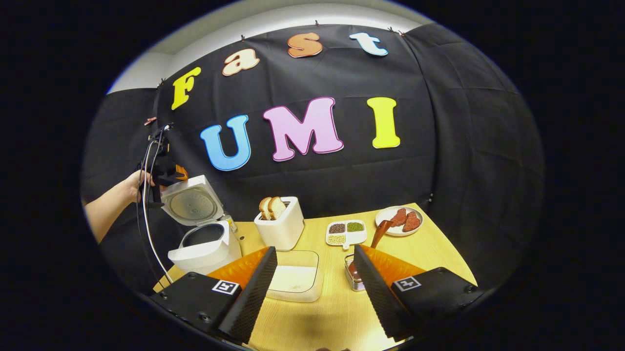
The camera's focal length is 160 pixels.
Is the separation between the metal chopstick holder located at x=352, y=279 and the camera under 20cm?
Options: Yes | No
No
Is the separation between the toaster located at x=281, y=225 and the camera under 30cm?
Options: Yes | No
No
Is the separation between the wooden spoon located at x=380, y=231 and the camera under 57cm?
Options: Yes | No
Yes
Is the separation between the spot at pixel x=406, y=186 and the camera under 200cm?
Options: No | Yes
Yes
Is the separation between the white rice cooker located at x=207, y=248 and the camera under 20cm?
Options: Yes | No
No
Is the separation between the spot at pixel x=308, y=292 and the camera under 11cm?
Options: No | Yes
No
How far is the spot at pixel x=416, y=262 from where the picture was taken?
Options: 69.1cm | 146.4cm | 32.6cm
32.6cm
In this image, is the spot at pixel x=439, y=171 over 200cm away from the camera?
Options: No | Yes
No
